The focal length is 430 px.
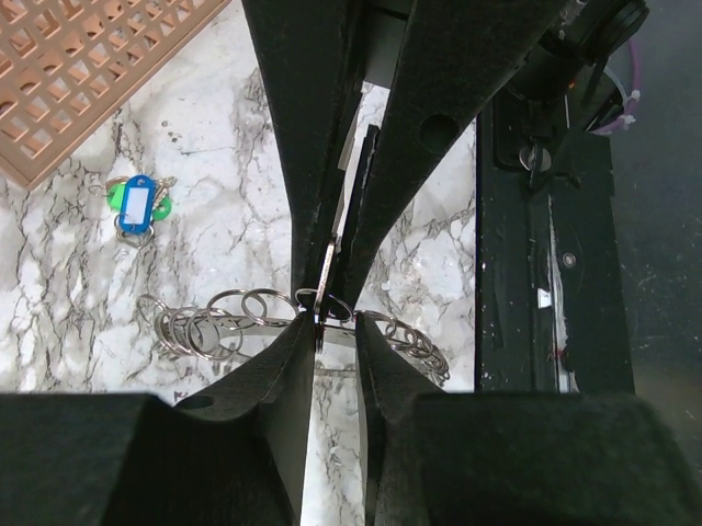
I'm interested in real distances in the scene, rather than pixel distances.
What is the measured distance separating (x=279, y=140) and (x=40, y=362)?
0.950 feet

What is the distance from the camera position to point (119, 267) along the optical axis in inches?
12.45

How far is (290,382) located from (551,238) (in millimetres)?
327

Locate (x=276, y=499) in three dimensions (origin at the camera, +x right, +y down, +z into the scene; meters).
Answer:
(-0.016, 0.046, 0.085)

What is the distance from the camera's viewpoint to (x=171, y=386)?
29.4 cm

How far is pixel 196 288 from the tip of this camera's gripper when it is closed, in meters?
0.20

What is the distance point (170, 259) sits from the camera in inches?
12.72

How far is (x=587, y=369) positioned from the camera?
0.33m

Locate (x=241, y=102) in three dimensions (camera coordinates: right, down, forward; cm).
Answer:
(-10.0, -14.6, 37.7)

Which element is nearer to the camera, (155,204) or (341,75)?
(341,75)

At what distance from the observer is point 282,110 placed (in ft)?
0.29

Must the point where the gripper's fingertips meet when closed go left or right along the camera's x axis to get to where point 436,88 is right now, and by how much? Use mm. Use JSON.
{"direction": "right", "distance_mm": 21}

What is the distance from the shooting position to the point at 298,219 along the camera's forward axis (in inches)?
4.49

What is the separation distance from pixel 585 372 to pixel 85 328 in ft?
1.22

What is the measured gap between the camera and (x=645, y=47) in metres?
0.46

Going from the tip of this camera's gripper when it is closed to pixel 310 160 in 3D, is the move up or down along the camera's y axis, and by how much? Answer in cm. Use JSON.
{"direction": "up", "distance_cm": 4.4}

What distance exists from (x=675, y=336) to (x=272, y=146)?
14.57 inches

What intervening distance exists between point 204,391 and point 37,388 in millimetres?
276

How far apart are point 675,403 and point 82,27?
1.704 ft

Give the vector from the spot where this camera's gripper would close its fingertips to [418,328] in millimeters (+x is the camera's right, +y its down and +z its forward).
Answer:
(55, 27, 180)

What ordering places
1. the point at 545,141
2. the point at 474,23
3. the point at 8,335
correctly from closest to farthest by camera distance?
the point at 474,23
the point at 8,335
the point at 545,141

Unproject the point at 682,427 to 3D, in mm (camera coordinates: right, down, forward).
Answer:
(250, 122, 324)

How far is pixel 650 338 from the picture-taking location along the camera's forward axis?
346 millimetres

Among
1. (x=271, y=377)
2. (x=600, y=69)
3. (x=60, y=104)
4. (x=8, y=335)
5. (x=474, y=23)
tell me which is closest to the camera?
(x=474, y=23)

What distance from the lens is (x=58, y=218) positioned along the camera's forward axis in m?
0.32

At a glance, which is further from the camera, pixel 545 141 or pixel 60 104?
pixel 545 141
